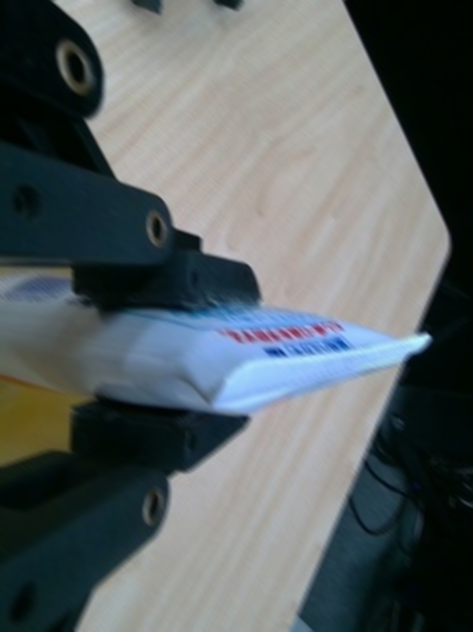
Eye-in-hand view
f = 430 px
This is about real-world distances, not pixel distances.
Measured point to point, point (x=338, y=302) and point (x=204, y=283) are 31.9 centimeters apart.
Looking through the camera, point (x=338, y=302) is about 38.6 centimeters away.
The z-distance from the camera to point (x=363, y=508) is 147.7 centimeters.
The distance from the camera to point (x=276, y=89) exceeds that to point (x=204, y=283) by 26.3 centimeters.
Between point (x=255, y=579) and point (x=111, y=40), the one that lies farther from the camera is point (x=255, y=579).
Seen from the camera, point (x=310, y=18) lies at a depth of 37.8 centimeters.
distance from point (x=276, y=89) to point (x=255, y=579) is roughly 37.6 centimeters
